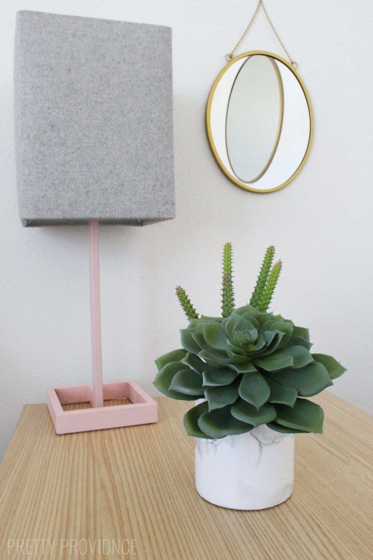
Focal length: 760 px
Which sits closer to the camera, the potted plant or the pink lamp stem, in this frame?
Checking the potted plant against the pink lamp stem, the one with less depth is the potted plant.
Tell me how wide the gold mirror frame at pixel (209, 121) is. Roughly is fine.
The gold mirror frame at pixel (209, 121) has a width of 16 cm.
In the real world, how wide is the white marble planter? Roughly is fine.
Side to side, the width of the white marble planter is about 9 cm.
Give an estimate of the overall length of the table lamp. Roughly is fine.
Tip to tip, the table lamp measures about 46 cm.
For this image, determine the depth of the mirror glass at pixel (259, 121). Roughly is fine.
The mirror glass at pixel (259, 121) has a depth from the camera of 115 cm.
